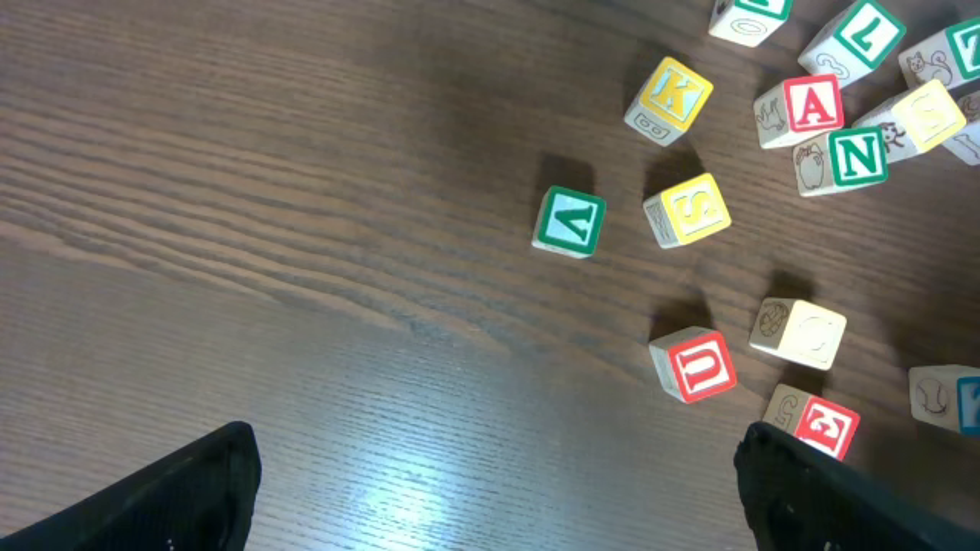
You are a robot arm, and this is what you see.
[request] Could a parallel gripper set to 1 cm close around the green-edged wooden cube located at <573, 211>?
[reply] No
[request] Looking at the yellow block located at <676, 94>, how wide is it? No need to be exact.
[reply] About 3 cm
